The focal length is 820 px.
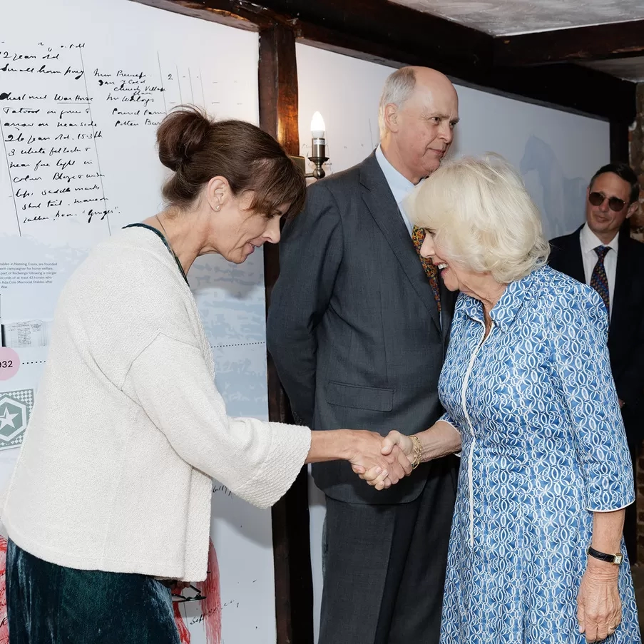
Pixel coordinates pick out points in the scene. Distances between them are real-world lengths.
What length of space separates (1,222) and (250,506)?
4.17 ft

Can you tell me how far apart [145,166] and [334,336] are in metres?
0.75

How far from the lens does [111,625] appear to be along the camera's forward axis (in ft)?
5.06

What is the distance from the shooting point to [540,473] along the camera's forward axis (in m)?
1.79

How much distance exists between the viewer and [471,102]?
365 cm

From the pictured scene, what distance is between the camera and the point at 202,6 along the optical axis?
241 cm

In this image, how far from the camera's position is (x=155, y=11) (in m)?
2.38

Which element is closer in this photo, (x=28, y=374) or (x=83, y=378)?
(x=83, y=378)

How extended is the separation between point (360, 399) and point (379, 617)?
0.69 meters

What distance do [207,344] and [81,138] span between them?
33.8 inches

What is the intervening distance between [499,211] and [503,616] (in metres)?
0.91

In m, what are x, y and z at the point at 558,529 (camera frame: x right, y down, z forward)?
(0.51, 0.45, 1.77)

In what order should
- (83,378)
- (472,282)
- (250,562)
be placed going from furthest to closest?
(250,562), (472,282), (83,378)

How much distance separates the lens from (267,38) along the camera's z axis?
8.77ft

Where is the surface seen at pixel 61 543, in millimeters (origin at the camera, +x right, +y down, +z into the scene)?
(-479, 408, 1502)

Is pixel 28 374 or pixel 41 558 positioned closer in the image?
pixel 41 558

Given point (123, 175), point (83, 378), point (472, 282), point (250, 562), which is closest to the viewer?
point (83, 378)

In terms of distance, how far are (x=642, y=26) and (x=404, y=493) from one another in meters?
2.26

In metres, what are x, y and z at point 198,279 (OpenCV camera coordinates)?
(-0.39, -0.13, 2.59)

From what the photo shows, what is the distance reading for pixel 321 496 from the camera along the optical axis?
3057mm

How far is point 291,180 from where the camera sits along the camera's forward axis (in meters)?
1.76

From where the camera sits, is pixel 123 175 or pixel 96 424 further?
pixel 123 175

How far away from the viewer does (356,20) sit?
293 centimetres
